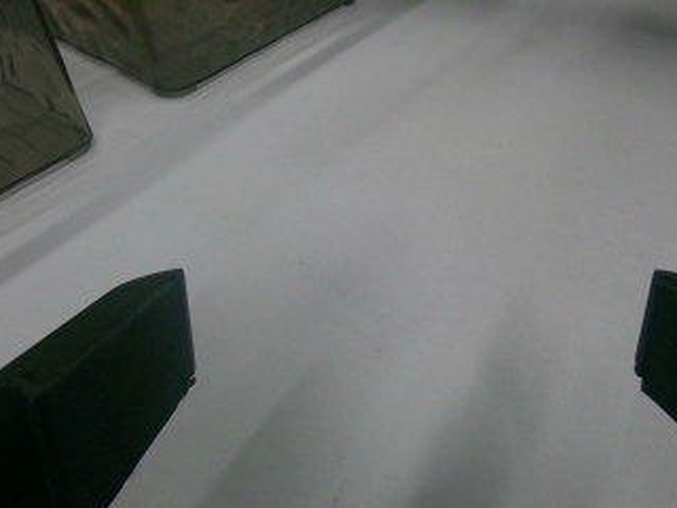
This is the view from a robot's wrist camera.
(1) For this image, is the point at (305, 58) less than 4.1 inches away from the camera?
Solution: no
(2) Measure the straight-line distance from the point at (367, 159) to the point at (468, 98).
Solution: 3.0 inches
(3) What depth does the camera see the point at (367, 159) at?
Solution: 7.6 inches
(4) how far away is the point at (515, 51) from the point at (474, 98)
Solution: 2.6 inches
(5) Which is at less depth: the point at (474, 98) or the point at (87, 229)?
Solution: the point at (87, 229)
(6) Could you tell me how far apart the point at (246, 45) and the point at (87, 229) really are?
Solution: 4.7 inches
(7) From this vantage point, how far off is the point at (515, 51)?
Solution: 10.4 inches
